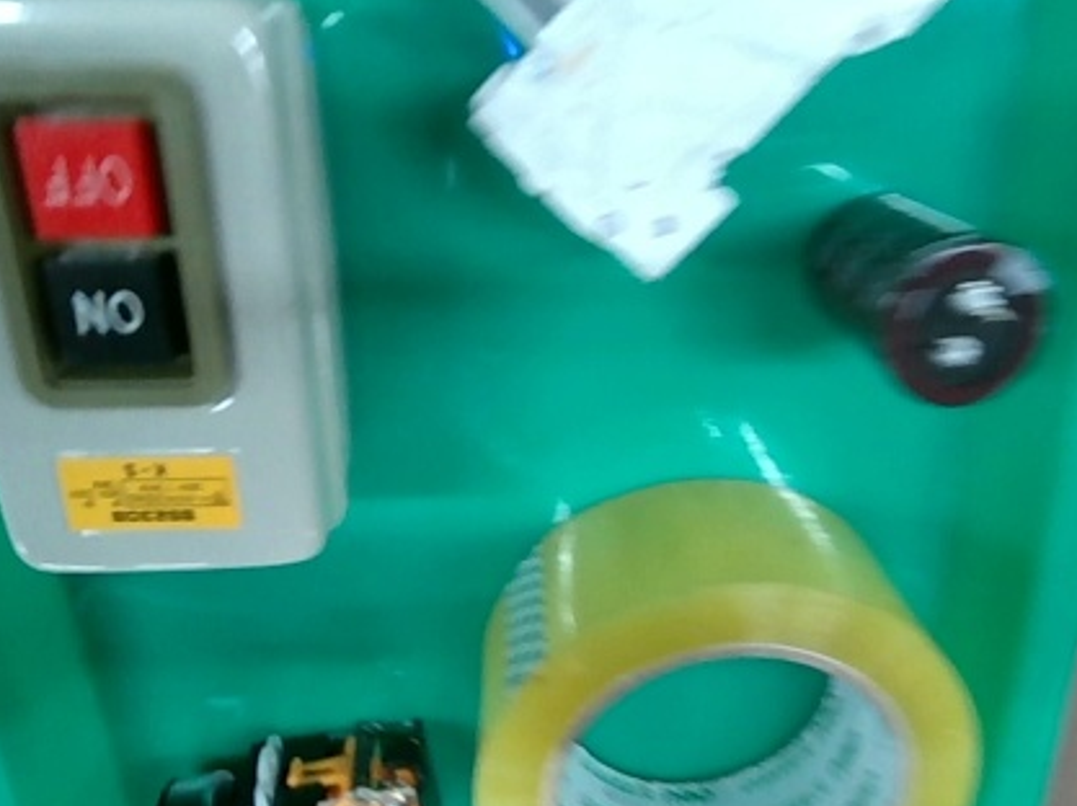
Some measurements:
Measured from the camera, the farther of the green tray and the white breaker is the green tray.
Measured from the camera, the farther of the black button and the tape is the tape.
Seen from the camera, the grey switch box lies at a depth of 159 mm.
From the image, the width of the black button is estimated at 25 mm.
